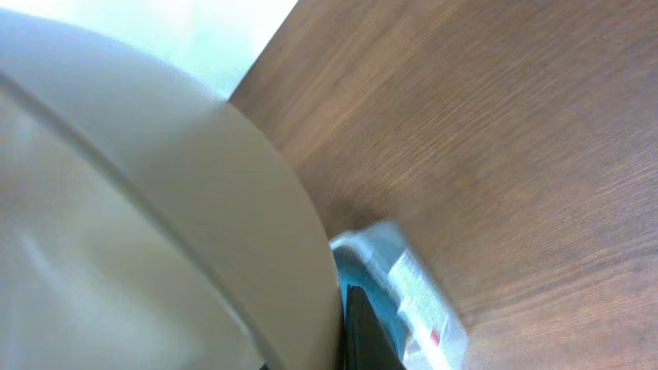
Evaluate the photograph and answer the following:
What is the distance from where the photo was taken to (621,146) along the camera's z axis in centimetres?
26.6

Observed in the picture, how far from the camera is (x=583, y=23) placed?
26.3 centimetres

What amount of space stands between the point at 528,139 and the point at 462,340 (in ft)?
0.71

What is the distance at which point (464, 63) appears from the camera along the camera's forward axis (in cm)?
31.6

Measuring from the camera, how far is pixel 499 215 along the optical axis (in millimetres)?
326

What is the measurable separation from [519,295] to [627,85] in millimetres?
206

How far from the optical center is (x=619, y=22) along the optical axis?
0.25 metres

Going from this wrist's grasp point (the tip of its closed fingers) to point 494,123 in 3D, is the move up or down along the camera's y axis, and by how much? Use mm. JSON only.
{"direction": "up", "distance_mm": 91}

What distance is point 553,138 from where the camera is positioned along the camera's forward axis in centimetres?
28.9

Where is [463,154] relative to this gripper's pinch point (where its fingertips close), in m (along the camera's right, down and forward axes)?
(0.137, -0.064, 0.238)

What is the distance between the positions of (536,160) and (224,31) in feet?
1.17

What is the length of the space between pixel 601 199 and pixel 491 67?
14.8cm

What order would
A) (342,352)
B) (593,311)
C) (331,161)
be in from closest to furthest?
(342,352) < (593,311) < (331,161)

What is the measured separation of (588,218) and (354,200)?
0.23 meters

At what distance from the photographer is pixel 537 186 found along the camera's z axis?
0.30 m

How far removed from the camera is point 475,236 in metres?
0.34

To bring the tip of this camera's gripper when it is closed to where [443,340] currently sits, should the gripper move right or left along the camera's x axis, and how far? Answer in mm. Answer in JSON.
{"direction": "right", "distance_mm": 109}

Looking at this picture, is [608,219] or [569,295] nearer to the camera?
[608,219]

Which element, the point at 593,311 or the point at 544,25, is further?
the point at 593,311

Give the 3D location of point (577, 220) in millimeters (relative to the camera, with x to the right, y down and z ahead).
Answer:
(222, 32, 292)

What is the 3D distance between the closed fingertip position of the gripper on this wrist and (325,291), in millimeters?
20

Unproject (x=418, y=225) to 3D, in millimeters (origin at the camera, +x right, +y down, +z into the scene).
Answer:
(104, 47, 374)

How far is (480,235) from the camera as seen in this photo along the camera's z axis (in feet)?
1.11

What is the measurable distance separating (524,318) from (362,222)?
0.639 ft

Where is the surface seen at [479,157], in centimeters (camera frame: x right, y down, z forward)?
(15.0, -2.5, 32.5)

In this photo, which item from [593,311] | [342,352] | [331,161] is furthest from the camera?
[331,161]

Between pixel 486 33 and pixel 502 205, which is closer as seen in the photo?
pixel 486 33
